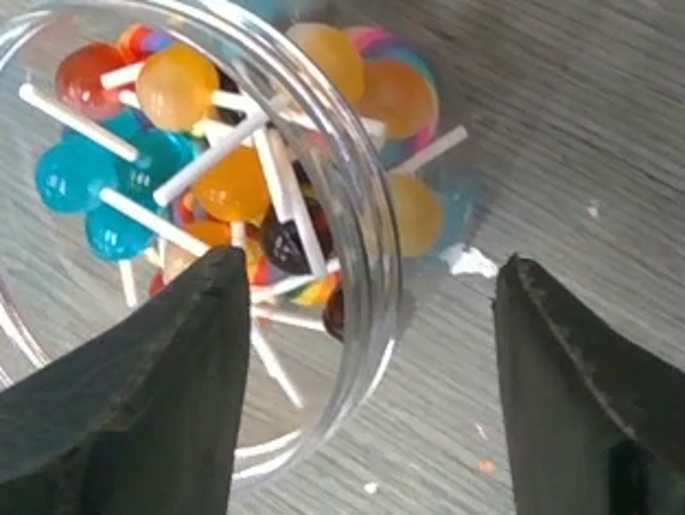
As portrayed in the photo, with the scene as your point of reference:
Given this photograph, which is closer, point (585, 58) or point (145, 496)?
point (145, 496)

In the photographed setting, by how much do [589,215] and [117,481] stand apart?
0.389ft

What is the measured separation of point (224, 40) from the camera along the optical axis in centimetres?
14.0

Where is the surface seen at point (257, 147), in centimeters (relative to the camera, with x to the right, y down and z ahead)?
(-1.4, -1.9, 16.0)

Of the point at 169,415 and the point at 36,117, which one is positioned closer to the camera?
the point at 169,415

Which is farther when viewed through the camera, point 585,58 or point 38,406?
point 585,58

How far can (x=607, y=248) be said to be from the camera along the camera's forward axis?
17.8 cm

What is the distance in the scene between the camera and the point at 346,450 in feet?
0.729

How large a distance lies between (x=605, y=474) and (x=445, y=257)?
4.55 inches

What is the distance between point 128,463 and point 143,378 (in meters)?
0.013

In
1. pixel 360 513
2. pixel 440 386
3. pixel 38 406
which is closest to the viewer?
pixel 38 406

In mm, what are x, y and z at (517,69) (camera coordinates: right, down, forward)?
(33, -35, 172)

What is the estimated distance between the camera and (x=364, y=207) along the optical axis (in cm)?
14.3

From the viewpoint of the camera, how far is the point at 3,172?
23.4cm

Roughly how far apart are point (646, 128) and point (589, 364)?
82 millimetres

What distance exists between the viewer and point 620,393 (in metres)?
0.090

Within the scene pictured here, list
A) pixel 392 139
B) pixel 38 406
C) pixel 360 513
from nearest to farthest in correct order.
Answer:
1. pixel 38 406
2. pixel 392 139
3. pixel 360 513

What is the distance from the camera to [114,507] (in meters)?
0.080

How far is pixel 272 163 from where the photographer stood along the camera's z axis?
159 millimetres

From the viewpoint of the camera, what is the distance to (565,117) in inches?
6.76

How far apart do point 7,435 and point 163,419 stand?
19mm

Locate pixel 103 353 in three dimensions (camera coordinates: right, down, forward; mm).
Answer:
(-25, 10, 104)

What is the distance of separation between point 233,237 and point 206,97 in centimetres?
2.6
